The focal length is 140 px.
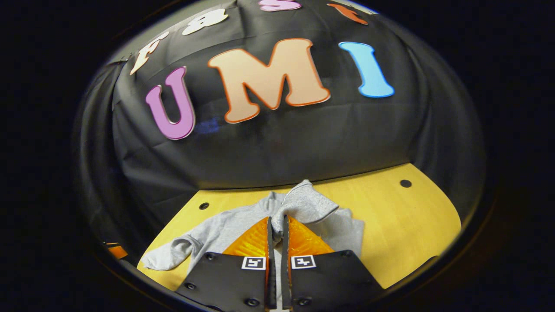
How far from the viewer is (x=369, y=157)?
1.629 feet

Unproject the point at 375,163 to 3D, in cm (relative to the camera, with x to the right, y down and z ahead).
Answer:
(42.6, 1.8, 50.5)

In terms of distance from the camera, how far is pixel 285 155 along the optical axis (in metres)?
0.530

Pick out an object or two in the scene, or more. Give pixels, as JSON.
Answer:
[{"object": "flat sleeve", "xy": [167, 260]}]

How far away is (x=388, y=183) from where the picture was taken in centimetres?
39.6

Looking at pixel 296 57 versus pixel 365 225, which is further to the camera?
pixel 296 57

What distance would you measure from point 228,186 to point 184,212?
0.891 ft

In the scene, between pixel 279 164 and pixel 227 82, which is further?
pixel 279 164

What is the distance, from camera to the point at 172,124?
458 millimetres

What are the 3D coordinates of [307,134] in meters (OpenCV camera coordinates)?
(0.107, -0.103, 0.489)

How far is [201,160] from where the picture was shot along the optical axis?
0.541m

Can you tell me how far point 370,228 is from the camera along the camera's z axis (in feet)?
0.862

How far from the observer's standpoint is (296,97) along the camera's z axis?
17.14 inches

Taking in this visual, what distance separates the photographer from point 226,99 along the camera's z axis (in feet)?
1.440

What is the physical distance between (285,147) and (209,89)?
0.394 m

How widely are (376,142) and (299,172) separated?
355 millimetres

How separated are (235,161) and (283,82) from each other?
383 mm
